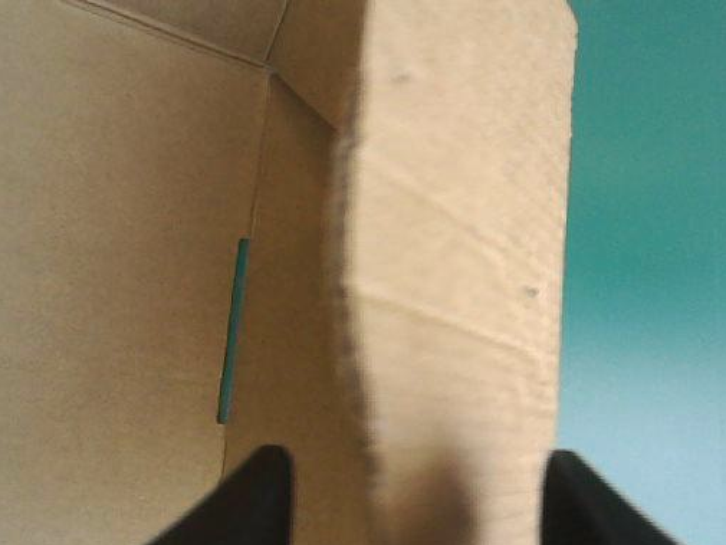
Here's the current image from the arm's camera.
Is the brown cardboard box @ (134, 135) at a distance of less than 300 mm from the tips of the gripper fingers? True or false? true
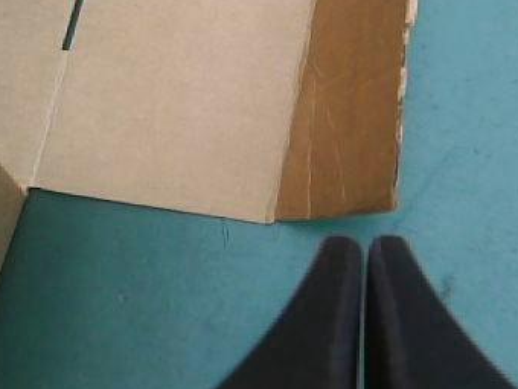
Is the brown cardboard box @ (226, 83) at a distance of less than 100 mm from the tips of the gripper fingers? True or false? false
